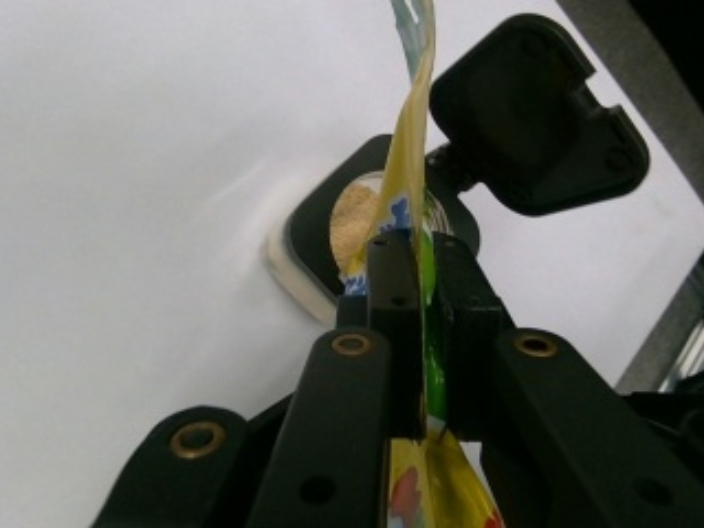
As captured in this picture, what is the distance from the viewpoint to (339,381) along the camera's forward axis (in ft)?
0.216

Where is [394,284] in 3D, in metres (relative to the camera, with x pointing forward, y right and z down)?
(0.088, 0.008, 0.004)

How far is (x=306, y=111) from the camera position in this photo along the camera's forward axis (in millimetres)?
283

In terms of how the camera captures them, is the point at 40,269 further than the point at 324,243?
Yes

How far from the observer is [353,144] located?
29.1 centimetres

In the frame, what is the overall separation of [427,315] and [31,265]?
0.220 meters

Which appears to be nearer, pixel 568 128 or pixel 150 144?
pixel 568 128

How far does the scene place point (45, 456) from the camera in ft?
0.750

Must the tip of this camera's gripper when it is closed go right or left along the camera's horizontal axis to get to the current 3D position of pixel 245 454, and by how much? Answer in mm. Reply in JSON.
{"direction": "left", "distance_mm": 26}

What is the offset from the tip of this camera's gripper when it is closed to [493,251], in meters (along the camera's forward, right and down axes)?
(0.207, 0.082, -0.010)

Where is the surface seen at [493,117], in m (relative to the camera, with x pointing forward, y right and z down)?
(0.182, 0.055, -0.056)

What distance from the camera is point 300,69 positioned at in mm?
283

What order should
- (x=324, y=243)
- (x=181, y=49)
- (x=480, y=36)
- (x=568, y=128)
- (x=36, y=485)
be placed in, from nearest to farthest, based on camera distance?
(x=568, y=128) → (x=324, y=243) → (x=36, y=485) → (x=181, y=49) → (x=480, y=36)

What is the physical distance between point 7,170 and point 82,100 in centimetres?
4.9

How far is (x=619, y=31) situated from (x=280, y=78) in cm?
119.5

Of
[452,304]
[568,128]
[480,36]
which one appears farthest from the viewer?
[480,36]

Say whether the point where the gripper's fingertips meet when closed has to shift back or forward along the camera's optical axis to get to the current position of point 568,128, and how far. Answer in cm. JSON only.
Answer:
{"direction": "forward", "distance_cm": 5.1}

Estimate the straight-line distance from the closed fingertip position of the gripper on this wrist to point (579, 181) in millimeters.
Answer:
101

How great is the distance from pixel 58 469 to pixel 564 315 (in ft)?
1.036

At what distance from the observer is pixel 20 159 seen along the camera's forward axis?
23.4cm

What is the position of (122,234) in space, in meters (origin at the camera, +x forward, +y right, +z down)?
(0.246, -0.117, -0.015)

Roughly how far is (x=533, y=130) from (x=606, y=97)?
241 mm

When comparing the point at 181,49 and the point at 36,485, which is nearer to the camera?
the point at 36,485

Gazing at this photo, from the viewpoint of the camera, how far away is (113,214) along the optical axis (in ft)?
0.806

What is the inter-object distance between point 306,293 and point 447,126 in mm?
120

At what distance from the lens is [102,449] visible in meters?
0.237

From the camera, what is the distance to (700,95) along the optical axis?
113.0 centimetres
